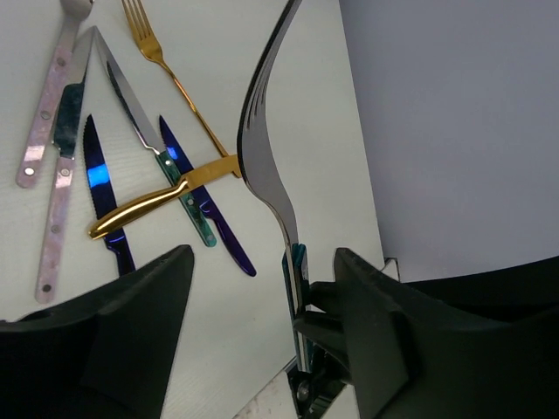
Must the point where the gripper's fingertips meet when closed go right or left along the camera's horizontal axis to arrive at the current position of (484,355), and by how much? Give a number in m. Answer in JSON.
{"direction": "right", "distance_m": 0.034}

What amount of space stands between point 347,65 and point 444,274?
45.1 cm

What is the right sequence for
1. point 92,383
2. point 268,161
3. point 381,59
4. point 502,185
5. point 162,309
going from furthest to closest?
point 381,59
point 502,185
point 268,161
point 162,309
point 92,383

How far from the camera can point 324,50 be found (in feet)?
1.845

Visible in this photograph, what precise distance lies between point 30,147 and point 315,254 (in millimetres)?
386

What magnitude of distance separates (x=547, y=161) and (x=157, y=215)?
0.583 metres

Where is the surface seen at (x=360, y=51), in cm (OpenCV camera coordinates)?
(16.3, -31.7, 65.5)

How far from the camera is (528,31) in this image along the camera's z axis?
499 millimetres

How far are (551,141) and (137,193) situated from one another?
598 millimetres

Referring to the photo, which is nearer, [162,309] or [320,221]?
[162,309]

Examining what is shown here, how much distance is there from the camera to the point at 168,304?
0.114 m

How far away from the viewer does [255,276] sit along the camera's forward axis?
0.432 metres

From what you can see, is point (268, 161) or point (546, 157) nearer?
point (268, 161)

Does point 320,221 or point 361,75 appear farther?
point 361,75

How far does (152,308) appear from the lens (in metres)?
0.099

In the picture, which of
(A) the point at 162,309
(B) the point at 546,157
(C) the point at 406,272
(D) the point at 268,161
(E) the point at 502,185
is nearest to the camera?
(A) the point at 162,309

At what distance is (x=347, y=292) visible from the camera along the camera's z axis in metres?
0.118

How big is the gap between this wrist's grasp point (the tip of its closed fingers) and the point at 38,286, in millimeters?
209

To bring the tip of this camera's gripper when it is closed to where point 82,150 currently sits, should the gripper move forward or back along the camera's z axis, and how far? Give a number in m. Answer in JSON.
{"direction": "forward", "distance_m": 0.135}

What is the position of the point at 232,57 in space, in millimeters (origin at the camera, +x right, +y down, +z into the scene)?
(-52, -192, 412)

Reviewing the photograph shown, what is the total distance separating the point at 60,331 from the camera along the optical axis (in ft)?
0.191

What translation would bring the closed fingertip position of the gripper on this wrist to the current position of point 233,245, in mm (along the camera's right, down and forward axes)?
(-44, 19, 251)

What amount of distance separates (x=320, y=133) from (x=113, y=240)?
1.200 feet

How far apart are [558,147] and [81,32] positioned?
2.111 feet

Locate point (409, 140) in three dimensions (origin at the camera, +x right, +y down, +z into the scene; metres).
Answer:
(0.255, -0.144, 0.652)

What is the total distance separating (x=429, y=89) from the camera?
60.3cm

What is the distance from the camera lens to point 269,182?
140mm
